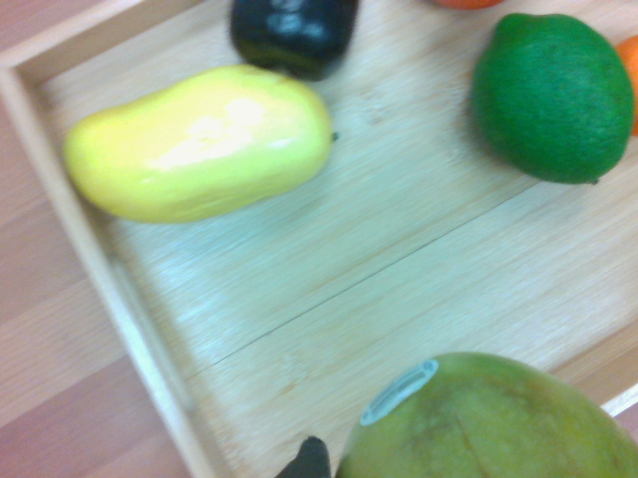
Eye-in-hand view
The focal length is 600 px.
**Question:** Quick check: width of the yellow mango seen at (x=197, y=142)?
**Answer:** 5.7 cm.

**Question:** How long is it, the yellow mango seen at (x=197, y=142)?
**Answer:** 11.3 cm.

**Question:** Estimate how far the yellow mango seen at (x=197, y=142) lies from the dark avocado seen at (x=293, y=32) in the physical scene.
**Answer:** 6.0 cm.

